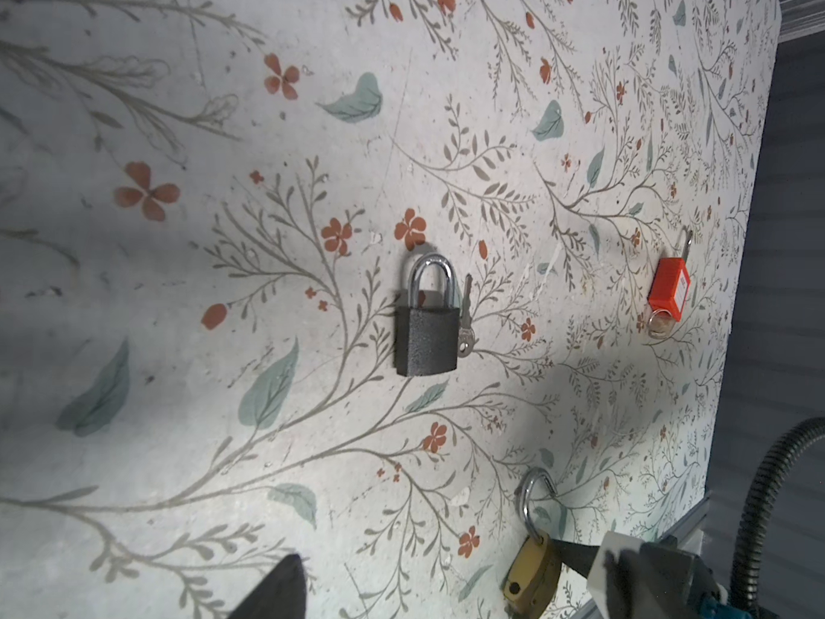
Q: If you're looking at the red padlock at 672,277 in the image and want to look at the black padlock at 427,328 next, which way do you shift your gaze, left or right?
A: left
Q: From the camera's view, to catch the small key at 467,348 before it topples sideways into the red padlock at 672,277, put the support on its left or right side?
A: right
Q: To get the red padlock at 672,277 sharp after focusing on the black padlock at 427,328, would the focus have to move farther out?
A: yes
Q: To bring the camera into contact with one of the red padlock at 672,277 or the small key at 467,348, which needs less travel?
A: the small key
